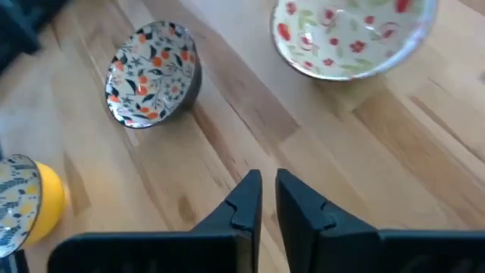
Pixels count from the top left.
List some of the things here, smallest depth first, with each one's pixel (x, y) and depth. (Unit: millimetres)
- orange floral bowl: [326, 39]; 247 mm
- orange floral bowl: [155, 75]; 301 mm
- yellow bowl: [32, 199]; 343 mm

